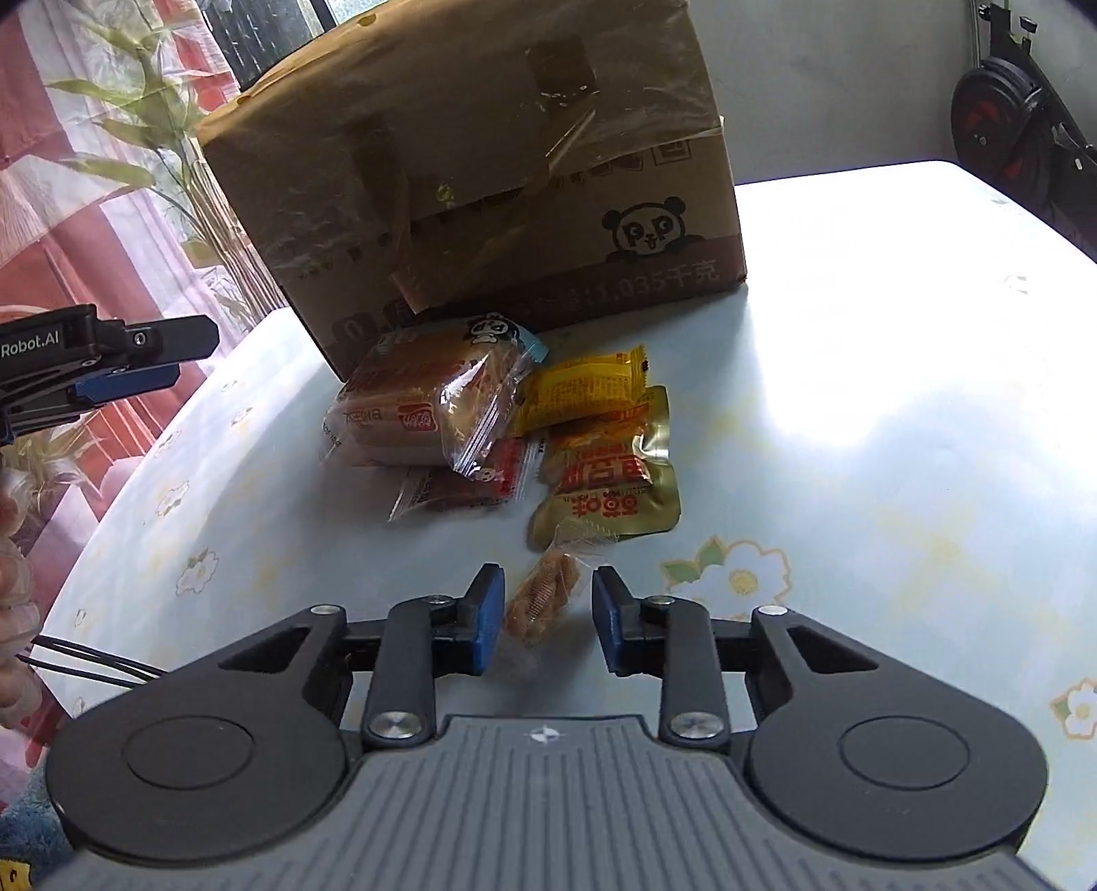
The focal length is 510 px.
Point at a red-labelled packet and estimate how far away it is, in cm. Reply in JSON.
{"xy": [474, 480], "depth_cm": 23.1}
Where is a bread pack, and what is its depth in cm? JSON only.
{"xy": [429, 405], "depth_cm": 22.3}
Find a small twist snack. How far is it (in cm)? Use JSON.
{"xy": [542, 598], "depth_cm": 15.9}
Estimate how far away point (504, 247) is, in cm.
24.3
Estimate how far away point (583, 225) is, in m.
0.264
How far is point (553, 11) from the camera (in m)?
0.176
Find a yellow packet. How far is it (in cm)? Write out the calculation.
Position in the image: (590, 388)
Edges: (517, 404), (646, 374)
Size in the image = √((646 − 517)² + (404 − 374)²) = 132 px
Real size ≈ 6.4 cm
Depth = focal length × real size ÷ size in the image = 510 × 6.4 ÷ 132 = 24.7 cm
